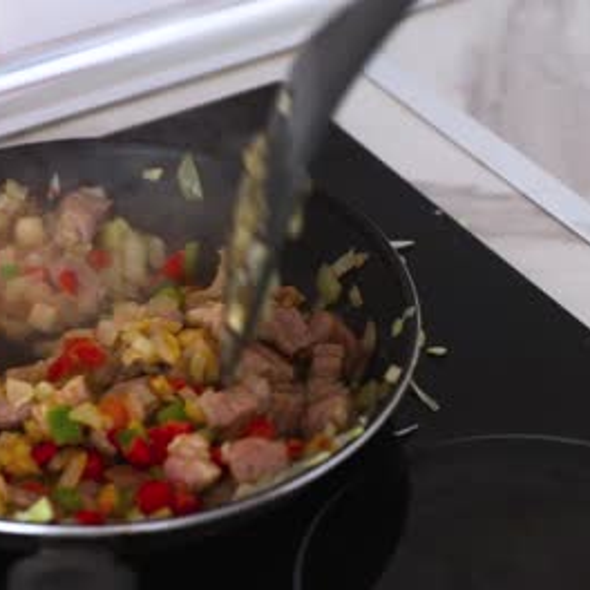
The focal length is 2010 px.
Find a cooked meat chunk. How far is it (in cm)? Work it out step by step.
Pixel: (255, 459)
Edges: (224, 459), (287, 457)
Apparent span = sqrt((287 - 224)^2 + (459 - 457)^2) = 63 px
True span ≈ 2.8 cm
Distance from the camera = focal length * true span / apparent span = 2010 * 2.8 / 63 = 89.3 cm
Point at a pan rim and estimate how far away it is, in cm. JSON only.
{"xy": [112, 528], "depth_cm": 81.9}
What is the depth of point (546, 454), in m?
0.93
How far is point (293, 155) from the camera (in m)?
0.73
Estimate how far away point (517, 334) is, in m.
1.00
